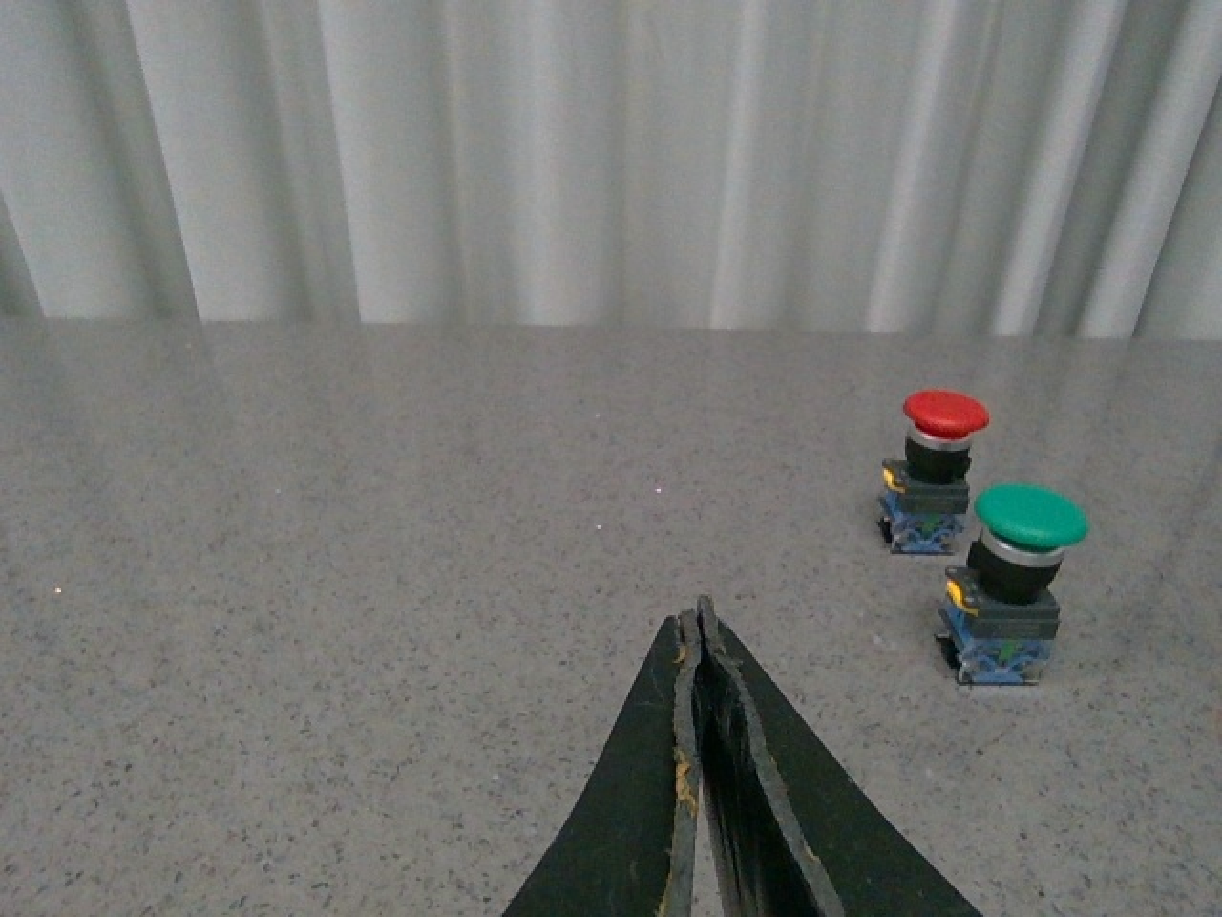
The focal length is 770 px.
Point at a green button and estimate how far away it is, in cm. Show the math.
Location: (1033, 516)
Opposite edges: (980, 516), (1085, 516)
Size in pixels = 1085 - 980 = 105 px
True size ≈ 3.7 cm
Distance from the camera = focal length * true size / size in pixels = 770 * 3.7 / 105 = 27.1 cm
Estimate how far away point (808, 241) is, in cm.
66.7
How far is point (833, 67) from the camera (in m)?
0.599
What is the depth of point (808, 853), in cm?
6.2
